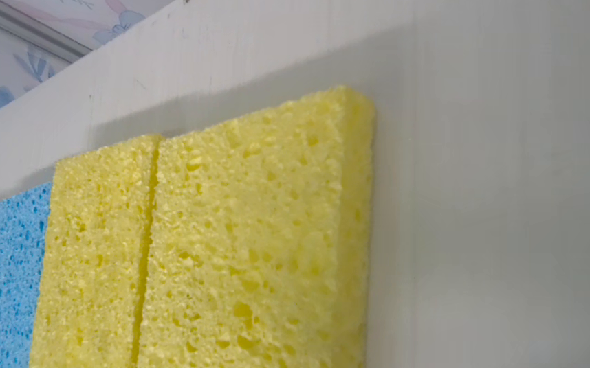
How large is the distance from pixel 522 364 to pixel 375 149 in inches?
2.39

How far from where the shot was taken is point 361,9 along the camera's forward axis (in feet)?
0.472

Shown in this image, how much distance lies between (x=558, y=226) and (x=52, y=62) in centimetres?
86.4

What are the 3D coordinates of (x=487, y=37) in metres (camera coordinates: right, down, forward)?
(0.045, -0.031, 0.118)

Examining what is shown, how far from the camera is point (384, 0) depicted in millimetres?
140

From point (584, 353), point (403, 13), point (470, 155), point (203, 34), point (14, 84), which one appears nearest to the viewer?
point (584, 353)

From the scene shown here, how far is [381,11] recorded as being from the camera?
13.9 cm

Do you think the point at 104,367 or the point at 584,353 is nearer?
the point at 584,353

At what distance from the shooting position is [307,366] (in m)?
0.108

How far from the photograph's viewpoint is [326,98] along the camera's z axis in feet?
0.408

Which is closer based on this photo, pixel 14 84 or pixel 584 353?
pixel 584 353

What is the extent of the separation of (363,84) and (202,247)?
65 millimetres

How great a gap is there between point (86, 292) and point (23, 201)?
3.42 inches

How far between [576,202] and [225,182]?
0.088 metres

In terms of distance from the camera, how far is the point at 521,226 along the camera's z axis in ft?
0.337

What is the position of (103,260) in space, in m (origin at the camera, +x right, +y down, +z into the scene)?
(-0.075, 0.028, 0.172)

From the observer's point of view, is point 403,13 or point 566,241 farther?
point 403,13

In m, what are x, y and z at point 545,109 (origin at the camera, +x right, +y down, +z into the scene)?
(0.053, -0.014, 0.106)

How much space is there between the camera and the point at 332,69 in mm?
145

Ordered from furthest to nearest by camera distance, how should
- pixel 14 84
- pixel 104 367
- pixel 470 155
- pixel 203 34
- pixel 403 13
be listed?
1. pixel 14 84
2. pixel 203 34
3. pixel 104 367
4. pixel 403 13
5. pixel 470 155

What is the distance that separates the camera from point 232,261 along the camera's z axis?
13.0 centimetres

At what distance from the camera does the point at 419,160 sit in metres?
0.121

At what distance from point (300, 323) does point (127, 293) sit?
7.8 centimetres
